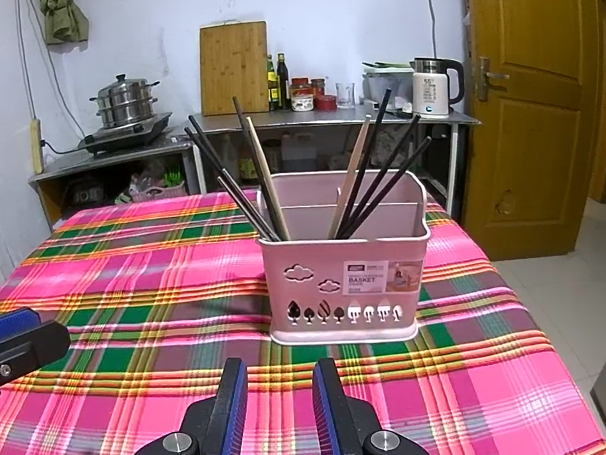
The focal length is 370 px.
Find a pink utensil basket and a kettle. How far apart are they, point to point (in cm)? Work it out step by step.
Pink utensil basket: pixel (354, 290), depth ≈ 32.7 cm
Kettle: pixel (432, 87), depth ≈ 117.2 cm
Difference in the image plane ≈ 87.9 cm
Depth difference = 117.2 - 32.7 = 84.5 cm
Distance = sqrt(difference in the image plane^2 + depth difference^2) = sqrt(87.9^2 + 84.5^2) = 121.9 cm
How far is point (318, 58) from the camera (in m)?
1.52
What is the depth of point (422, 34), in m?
1.43
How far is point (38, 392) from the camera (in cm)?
32.5
